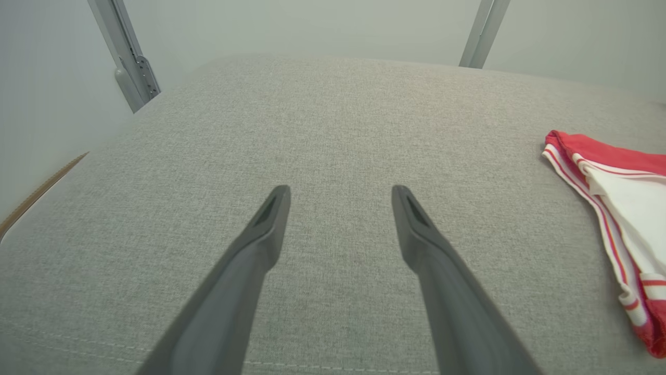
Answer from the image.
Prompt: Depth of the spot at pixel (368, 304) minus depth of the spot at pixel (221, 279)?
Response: 9.6 cm behind.

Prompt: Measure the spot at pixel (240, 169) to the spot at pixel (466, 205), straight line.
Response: About 19.5 cm.

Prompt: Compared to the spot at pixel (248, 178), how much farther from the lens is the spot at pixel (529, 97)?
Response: It's 13.2 cm farther away.

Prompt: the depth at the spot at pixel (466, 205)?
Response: Maybe 20.6 cm.

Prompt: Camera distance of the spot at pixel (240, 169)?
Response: Maybe 22.4 cm.

